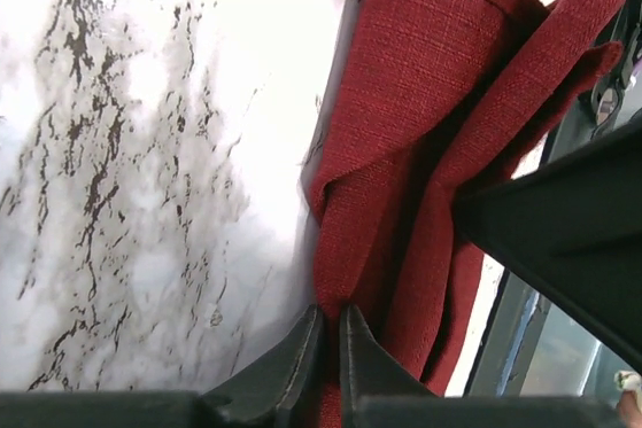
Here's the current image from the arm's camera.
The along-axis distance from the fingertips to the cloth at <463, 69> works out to 0.04 meters.
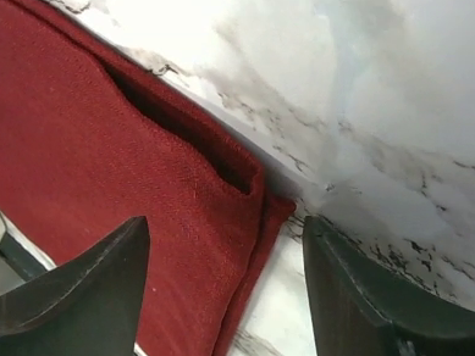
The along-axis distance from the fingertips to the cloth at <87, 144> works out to 0.07 meters.
